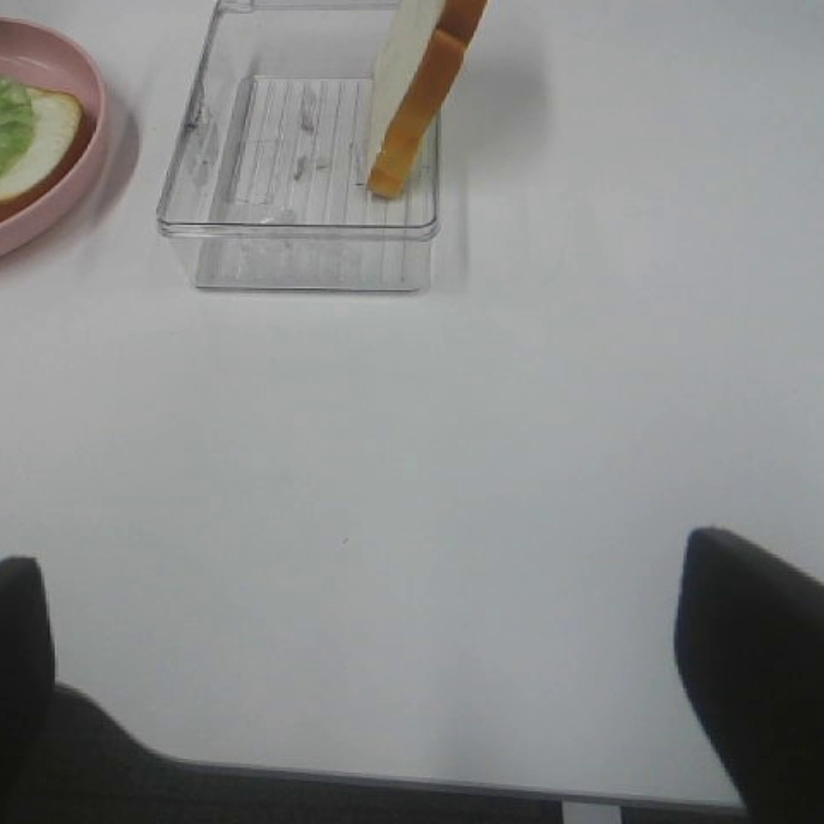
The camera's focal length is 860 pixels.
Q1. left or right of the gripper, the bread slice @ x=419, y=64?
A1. Right.

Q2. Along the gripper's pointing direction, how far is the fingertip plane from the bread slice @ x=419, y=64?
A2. Approximately 313 millimeters.

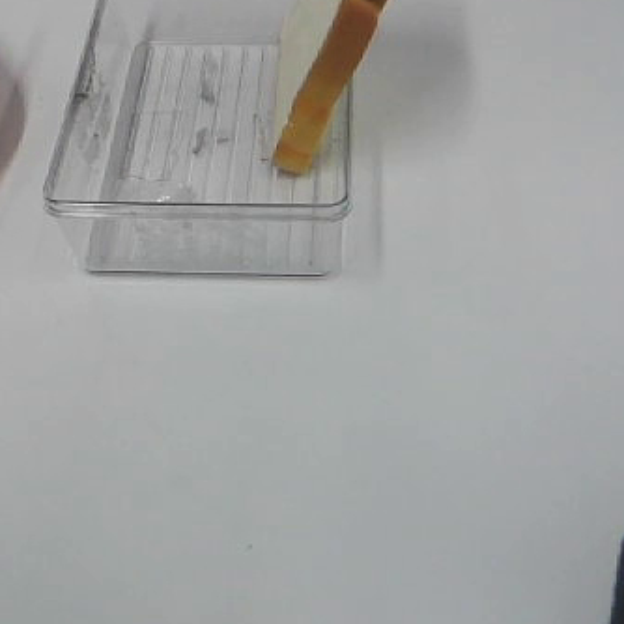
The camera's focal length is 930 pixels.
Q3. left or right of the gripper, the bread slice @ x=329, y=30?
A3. Right.

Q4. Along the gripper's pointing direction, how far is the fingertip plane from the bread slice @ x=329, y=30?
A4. Approximately 313 millimeters.

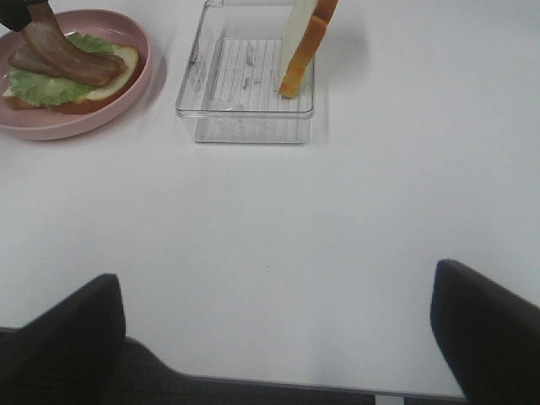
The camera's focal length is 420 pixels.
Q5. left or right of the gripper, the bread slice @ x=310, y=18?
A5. Right.

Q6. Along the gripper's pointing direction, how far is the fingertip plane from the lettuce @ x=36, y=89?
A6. Approximately 356 millimeters.

